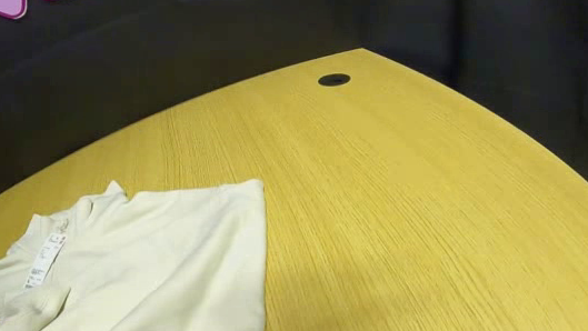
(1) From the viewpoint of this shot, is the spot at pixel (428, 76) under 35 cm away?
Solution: No
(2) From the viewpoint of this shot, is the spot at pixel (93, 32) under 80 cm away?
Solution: Yes
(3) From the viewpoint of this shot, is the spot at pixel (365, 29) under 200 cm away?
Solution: Yes
